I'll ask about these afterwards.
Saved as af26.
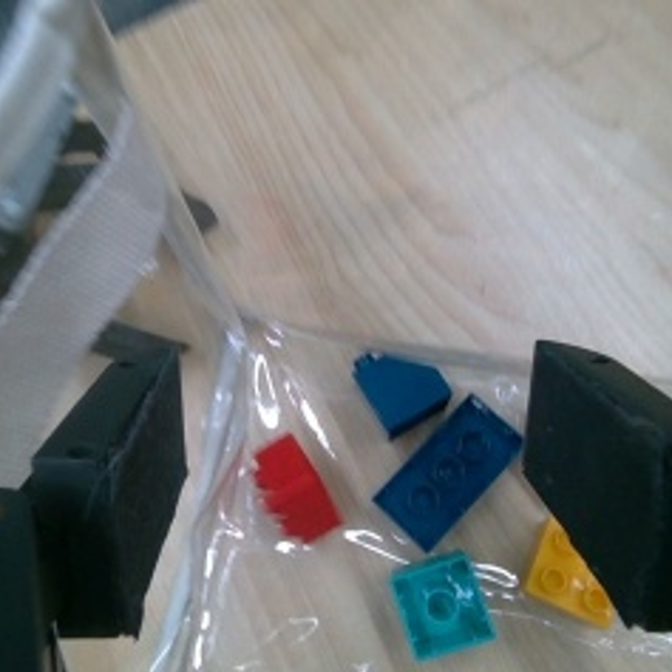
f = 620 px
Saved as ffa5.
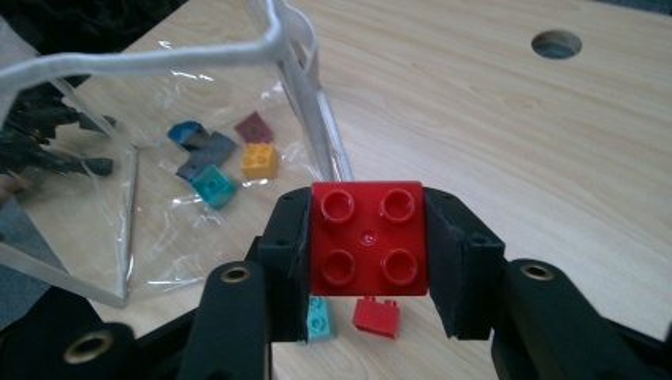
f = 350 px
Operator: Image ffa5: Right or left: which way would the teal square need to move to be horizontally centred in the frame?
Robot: right
